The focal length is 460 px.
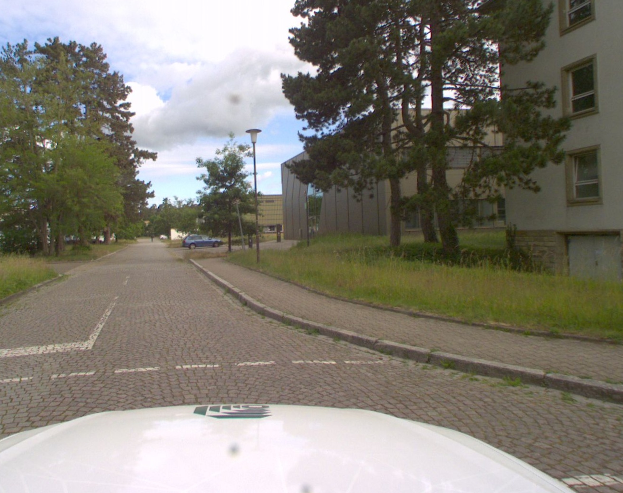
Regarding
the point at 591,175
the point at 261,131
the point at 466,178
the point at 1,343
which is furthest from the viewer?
the point at 591,175

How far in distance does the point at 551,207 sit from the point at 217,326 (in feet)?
62.0

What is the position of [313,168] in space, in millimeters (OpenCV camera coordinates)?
(-97, -3386, 20519)

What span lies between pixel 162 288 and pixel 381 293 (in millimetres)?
6670

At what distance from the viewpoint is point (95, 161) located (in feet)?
94.1

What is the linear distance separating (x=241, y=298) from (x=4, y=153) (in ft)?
91.4

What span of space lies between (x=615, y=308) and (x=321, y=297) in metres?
5.07

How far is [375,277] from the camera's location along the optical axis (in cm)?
1021

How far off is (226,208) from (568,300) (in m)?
23.3

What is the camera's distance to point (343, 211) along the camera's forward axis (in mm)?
43190

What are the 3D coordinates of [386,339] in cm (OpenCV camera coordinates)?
(98, 129, 695)

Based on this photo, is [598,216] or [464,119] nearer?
[464,119]

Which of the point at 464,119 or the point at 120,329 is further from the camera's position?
the point at 464,119

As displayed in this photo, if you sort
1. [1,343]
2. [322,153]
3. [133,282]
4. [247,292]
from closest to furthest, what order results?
[1,343] < [247,292] < [133,282] < [322,153]

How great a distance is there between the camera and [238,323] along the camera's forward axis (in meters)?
8.14

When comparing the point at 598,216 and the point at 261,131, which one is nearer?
the point at 261,131

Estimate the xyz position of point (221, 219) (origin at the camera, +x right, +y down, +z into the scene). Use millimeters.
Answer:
(-5610, -1606, 27250)

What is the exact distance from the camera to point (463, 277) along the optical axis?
1051 cm

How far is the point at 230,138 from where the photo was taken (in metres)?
30.2

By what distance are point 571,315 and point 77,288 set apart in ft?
41.4

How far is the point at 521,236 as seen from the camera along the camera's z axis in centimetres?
2390

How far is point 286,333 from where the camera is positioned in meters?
7.45

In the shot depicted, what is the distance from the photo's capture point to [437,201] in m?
17.9
